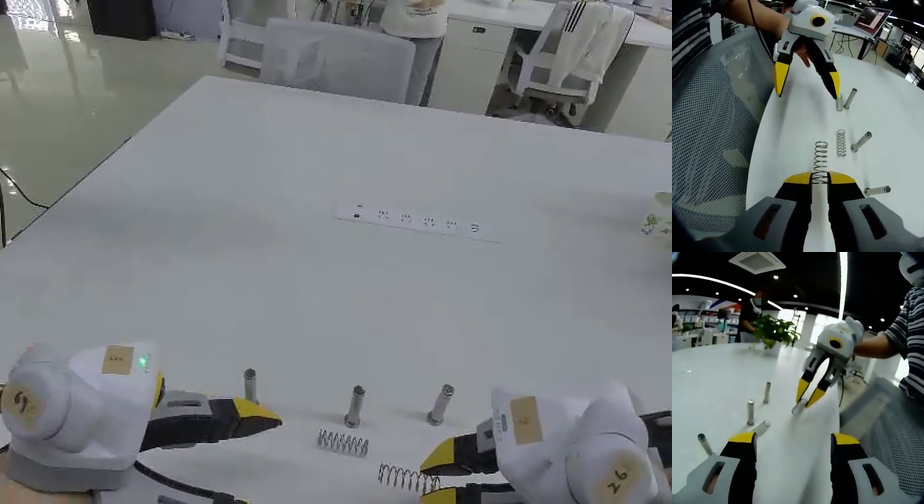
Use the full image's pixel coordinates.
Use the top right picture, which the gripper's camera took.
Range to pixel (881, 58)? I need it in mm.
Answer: 2994 mm
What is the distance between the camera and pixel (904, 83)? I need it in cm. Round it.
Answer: 41 cm
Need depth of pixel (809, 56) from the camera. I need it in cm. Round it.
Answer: 19 cm
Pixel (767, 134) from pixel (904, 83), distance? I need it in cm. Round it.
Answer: 79 cm
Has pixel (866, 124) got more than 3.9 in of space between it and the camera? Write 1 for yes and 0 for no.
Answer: 1
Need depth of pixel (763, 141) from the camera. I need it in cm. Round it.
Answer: 20 cm
